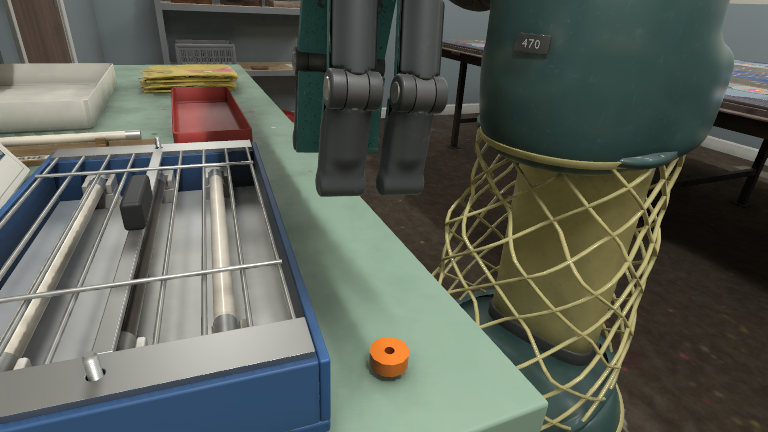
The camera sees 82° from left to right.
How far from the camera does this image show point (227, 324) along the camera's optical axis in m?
0.26

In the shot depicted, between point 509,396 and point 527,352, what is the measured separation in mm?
977

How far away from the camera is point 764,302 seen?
1.82m

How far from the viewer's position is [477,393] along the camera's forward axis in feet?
0.92

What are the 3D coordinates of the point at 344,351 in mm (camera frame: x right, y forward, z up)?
(-27, 306, -93)

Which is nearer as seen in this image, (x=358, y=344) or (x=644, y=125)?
(x=358, y=344)

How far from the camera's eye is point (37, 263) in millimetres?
359

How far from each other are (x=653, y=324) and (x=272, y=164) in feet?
5.32

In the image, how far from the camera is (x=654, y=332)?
5.301ft

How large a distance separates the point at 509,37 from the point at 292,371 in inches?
27.24

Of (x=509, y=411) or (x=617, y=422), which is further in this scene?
(x=617, y=422)

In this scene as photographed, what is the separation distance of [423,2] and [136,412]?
0.21 m

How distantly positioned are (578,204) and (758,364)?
1.09 meters

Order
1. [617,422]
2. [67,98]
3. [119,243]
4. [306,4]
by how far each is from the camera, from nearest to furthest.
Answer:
[306,4], [119,243], [67,98], [617,422]

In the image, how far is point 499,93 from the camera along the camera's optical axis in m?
0.79

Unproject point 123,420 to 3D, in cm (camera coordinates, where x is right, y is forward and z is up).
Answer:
(-11.5, 19.6, -9.0)

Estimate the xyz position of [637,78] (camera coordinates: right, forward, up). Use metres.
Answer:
(0.390, 0.684, 0.212)

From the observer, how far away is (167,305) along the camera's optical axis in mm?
320

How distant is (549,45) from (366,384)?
2.017 feet

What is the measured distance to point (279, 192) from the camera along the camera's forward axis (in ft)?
1.79

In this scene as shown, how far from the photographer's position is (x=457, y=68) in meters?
4.43

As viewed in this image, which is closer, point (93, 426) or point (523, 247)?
point (93, 426)

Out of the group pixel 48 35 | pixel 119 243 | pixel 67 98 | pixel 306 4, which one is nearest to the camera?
pixel 306 4
